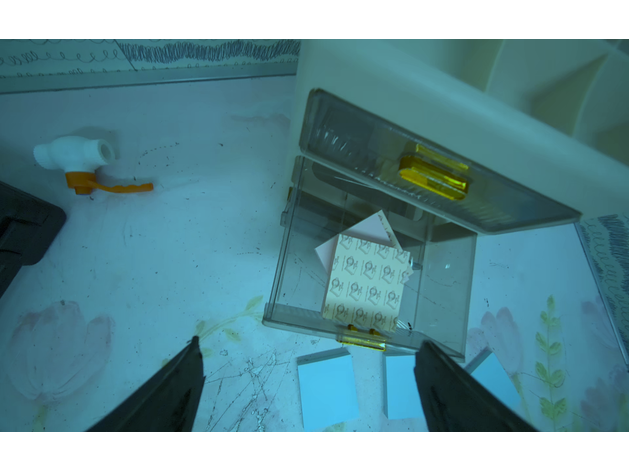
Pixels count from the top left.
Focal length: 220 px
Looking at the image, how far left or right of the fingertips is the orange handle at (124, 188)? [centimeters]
Left 24.4 cm

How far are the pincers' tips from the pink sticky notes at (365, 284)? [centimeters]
Around 13.7 cm

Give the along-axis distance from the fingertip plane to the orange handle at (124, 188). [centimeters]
Around 22.0 cm

